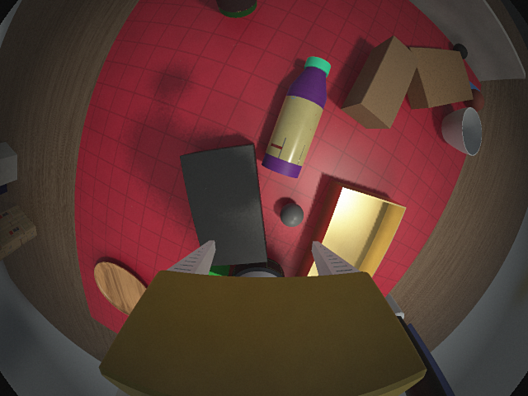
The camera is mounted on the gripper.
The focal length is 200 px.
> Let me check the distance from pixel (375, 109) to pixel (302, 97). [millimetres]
83
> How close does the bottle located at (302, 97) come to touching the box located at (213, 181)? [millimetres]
6
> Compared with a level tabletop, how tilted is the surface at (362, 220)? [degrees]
0
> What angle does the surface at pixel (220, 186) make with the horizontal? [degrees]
0
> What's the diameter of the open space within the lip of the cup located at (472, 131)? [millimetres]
79
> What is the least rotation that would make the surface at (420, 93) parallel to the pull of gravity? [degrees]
1
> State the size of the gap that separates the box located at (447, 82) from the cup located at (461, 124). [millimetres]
12
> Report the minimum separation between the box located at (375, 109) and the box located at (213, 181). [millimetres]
123
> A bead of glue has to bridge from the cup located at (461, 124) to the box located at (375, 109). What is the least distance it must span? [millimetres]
119
